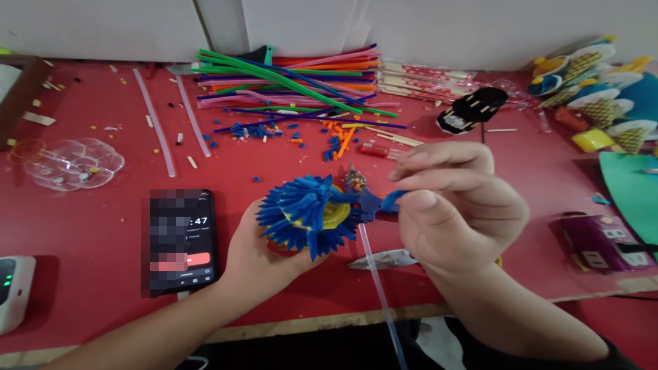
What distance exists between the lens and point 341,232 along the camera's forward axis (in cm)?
15.4

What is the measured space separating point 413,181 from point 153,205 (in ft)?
0.900

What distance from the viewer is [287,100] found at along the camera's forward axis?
354 mm

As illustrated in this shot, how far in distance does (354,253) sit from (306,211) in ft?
0.561

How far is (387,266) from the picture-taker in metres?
0.251

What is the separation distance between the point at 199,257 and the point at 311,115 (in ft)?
1.116

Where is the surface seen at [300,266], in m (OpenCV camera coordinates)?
(-0.025, 0.094, 0.158)

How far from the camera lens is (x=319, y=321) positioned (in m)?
0.208

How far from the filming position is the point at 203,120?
0.301 m

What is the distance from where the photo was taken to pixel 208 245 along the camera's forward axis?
0.209 metres

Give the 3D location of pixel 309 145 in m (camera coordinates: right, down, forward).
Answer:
(-0.034, -0.085, 0.324)

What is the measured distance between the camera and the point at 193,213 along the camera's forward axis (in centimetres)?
21.7

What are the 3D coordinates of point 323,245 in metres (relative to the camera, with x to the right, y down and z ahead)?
(-0.005, 0.064, 0.148)

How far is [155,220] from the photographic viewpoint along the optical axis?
201 mm

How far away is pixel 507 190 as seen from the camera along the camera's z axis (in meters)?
0.118
